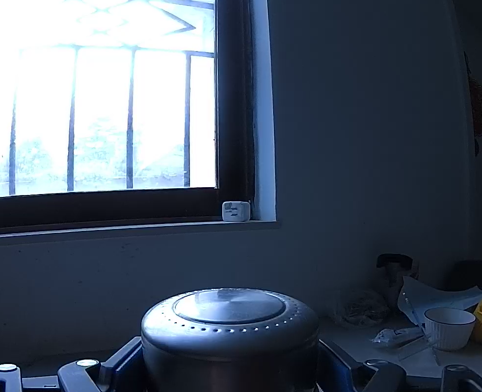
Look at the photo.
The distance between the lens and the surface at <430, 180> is one hundred six centimetres.
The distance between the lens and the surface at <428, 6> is one hundred thirteen centimetres.
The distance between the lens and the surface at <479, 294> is eighty-four centimetres.
